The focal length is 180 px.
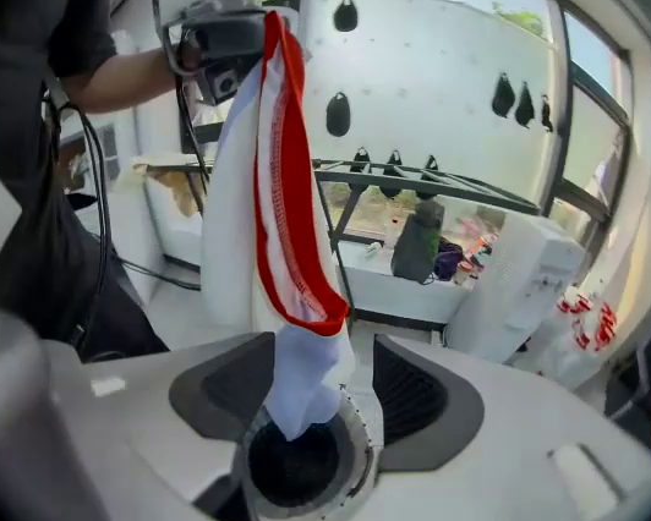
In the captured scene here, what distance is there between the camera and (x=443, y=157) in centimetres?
87.8

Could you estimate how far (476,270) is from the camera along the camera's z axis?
90.6cm

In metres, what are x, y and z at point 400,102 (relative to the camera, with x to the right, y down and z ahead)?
(0.421, -0.867, 0.778)

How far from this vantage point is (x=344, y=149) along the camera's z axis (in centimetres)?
99.8

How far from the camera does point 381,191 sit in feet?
3.50

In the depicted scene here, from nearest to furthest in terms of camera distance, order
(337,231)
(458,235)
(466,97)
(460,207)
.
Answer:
1. (337,231)
2. (466,97)
3. (460,207)
4. (458,235)

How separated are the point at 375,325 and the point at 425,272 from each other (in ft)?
1.53

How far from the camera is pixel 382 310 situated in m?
1.10

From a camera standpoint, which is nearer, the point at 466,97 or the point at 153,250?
the point at 466,97

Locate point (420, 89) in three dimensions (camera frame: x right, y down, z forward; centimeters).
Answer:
(52.5, -92.2, 71.1)

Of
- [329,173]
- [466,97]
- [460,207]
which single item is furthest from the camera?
[460,207]

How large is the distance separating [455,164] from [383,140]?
45.7cm

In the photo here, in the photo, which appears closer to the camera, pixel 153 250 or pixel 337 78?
pixel 337 78

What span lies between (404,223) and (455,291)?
48.7 cm

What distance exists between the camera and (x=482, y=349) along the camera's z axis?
0.73 metres

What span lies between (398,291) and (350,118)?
1.03 meters

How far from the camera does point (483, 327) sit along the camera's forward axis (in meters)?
0.71

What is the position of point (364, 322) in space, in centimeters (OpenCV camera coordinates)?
(24.6, 39.8, 115.9)

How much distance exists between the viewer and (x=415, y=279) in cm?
93.3

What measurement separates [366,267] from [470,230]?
85.4 centimetres

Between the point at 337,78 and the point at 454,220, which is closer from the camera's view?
the point at 337,78

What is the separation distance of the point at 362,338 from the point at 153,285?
1.72 meters

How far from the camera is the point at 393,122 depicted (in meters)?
0.85
